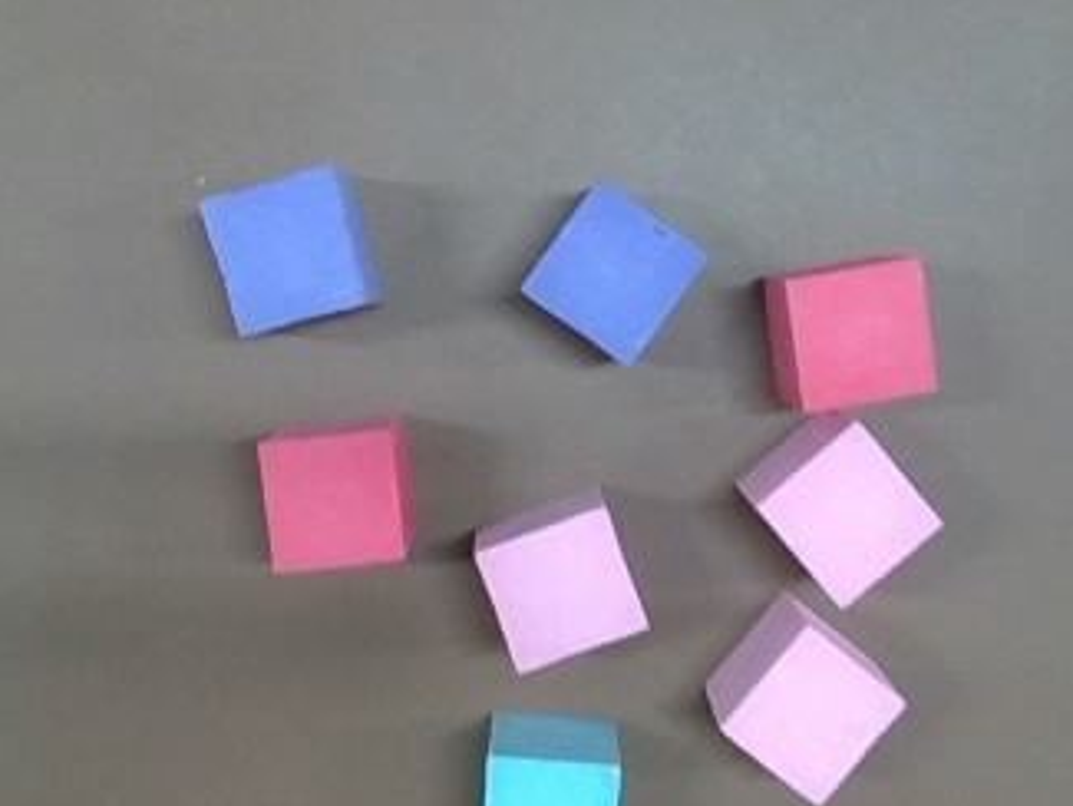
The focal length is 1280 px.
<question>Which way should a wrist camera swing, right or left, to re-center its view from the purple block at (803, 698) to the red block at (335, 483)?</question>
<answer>left</answer>
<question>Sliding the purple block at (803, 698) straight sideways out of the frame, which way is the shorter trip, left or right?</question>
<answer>right</answer>
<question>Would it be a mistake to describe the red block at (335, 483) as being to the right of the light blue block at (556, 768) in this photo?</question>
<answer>yes</answer>
